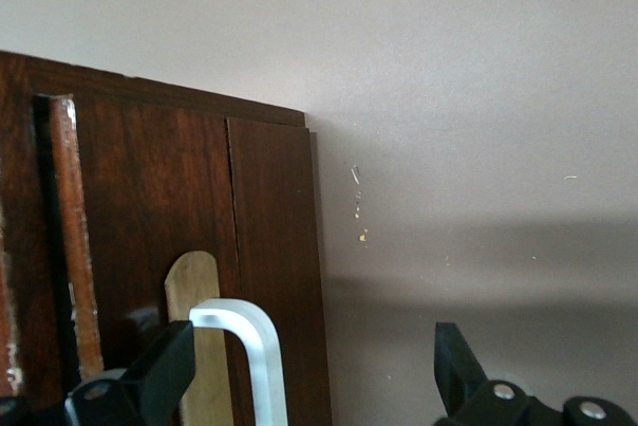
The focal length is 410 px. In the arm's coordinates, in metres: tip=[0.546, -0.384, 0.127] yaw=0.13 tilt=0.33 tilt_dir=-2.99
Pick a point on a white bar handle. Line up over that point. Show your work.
White bar handle: at (254, 358)
Spot straight below the gripper: (389, 245)
Offset right in the image ≈ -0.018 m
Offset up in the image ≈ -0.005 m
Image right, in the arm's axes = (cos(yaw), sin(yaw)) = (cos(0.13), sin(0.13)) = (0.992, 0.130)
Image up, in the arm's axes = (-sin(yaw), cos(yaw)) = (-0.130, 0.992)
Move = offset right × image right + offset up × image up = -0.018 × (0.992, 0.130) + (-0.005) × (-0.130, 0.992) = (-0.017, -0.007) m
New position = tip + move = (0.546, -0.384) + (-0.017, -0.007) = (0.529, -0.391) m
Distance to move = √((-0.017)² + (-0.007)²) = 0.018 m
Lined up before moving (within 0.02 m)? 0.018 < 0.02, so yes
